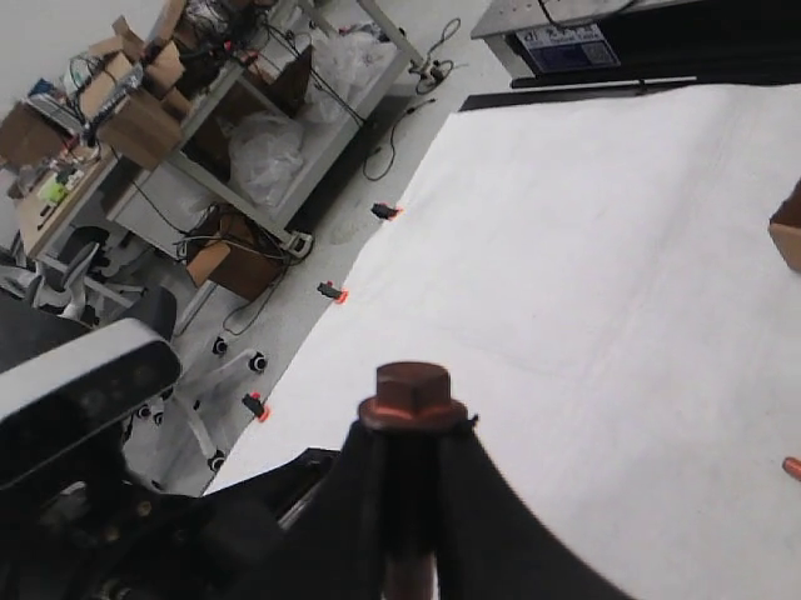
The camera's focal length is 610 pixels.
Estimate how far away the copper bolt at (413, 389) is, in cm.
10.9
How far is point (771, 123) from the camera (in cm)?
48.7
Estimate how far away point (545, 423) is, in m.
0.473
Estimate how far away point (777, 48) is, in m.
0.535
